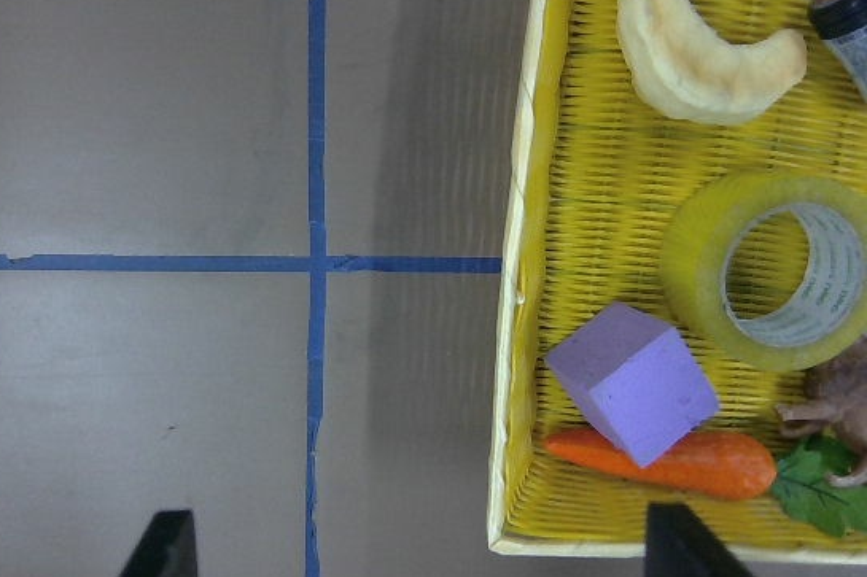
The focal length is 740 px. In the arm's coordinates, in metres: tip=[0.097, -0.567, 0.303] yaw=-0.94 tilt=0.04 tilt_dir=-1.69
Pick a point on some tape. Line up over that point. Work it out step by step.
Tape: at (823, 318)
Spot straight below the gripper: (368, 282)
Error right in the image ≈ 0.261 m
Error up in the image ≈ -0.021 m
Image right, in the arm's axes = (cos(yaw), sin(yaw)) = (cos(-0.94), sin(-0.94)) = (0.590, -0.808)
Image up, in the arm's axes = (-sin(yaw), cos(yaw)) = (0.808, 0.590)
Move = error right * image right + error up * image up = 0.261 * (0.590, -0.808) + (-0.021) * (0.808, 0.590) = (0.137, -0.223) m
Goal = tip + move = (0.097, -0.567) + (0.137, -0.223) = (0.234, -0.790) m
Distance to move = sqrt(0.137^2 + (-0.223)^2) = 0.262 m
Lined up already (within 0.02 m)? 0.262 >= 0.02, so no
